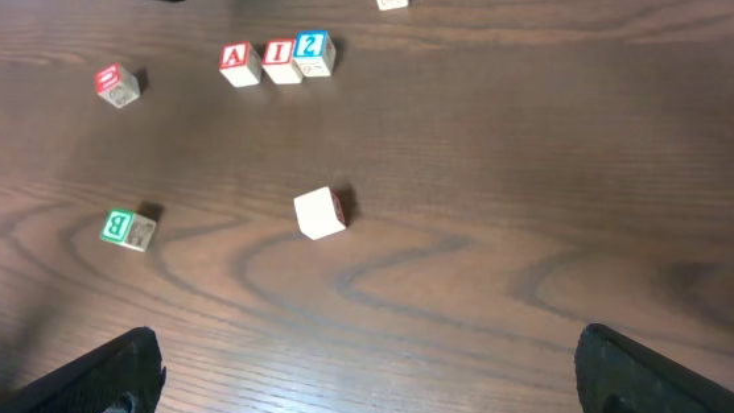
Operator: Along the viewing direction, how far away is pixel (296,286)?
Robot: Looks like 14.0 in.
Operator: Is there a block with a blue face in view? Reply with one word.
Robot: Yes
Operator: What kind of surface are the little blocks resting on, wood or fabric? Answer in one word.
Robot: Wood
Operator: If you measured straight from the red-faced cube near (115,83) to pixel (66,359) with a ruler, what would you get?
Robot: Estimated: 11.0 in.
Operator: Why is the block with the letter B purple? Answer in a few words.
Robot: It's green and white, not purple.
